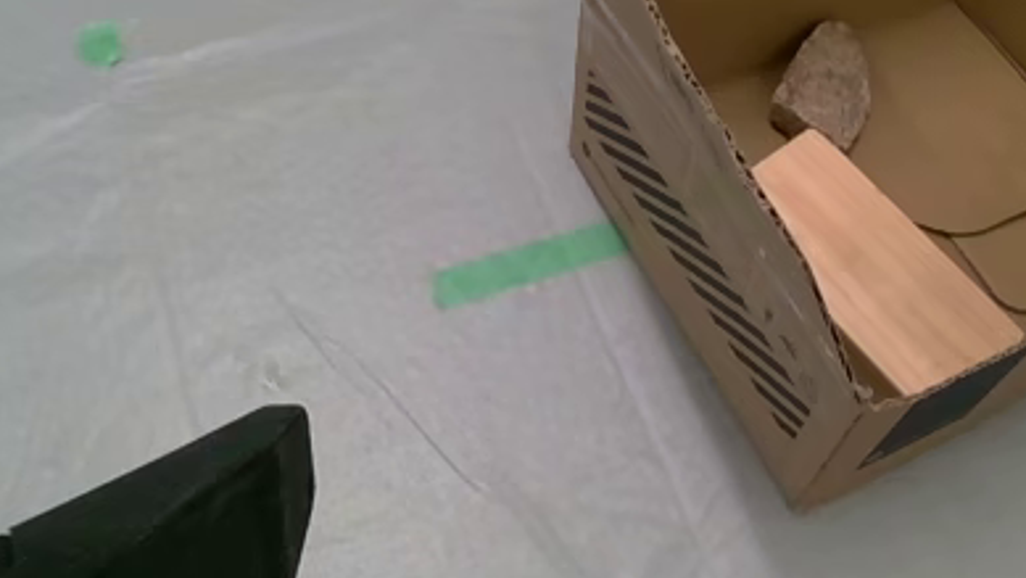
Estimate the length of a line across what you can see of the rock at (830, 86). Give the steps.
Actual size: about 4.3 cm
Opposite edges: (789, 66), (869, 106)
Size in pixels = sqrt((869 - 789)^2 + (106 - 66)^2) = 89 px
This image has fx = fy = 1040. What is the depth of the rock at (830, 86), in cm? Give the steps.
Depth = focal length * actual size / size in pixels = 1040 * 4.3 / 89 = 50.2 cm
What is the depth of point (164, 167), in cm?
45.3
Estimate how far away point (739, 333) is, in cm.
36.9
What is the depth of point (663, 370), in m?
0.427
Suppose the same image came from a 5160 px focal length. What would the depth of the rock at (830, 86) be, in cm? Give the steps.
Depth = focal length * actual size / size in pixels = 5160 * 4.3 / 89 = 249.3 cm
